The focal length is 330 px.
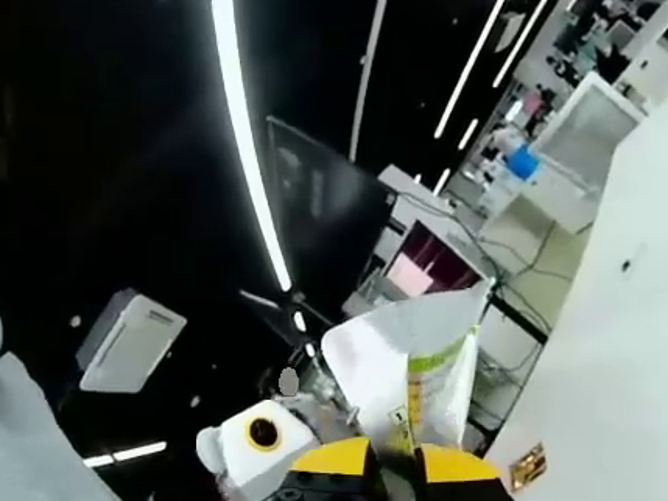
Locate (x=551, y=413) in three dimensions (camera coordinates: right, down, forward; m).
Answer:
(0.306, 0.229, 0.352)

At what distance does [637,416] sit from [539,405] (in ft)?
0.71

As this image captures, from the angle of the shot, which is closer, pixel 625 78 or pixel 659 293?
pixel 659 293

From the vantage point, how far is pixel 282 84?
2475 millimetres

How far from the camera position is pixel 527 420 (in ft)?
1.31

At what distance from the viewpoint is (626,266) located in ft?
1.28

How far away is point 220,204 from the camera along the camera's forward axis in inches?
110.61

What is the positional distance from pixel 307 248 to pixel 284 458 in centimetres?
101.8

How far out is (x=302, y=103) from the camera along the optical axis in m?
2.84

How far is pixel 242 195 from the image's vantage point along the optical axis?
9.718 ft

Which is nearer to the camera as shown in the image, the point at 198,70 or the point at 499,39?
the point at 198,70

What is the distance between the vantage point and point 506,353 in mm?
1841

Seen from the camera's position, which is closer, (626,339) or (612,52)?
(626,339)

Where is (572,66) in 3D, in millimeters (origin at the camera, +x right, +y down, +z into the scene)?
(3372, -3013, 3462)

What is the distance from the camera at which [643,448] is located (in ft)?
0.52

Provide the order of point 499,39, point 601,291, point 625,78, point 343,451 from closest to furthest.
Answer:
point 343,451 < point 601,291 < point 625,78 < point 499,39

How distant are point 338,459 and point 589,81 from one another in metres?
1.25

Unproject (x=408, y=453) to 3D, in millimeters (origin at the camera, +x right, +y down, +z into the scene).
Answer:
(24, 70, 96)

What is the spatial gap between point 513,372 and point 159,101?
2.88m

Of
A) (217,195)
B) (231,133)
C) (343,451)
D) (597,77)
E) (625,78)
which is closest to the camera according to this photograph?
(343,451)

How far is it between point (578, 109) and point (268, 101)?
2281 mm

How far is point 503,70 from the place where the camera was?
474.4 centimetres

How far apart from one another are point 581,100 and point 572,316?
84.2 cm
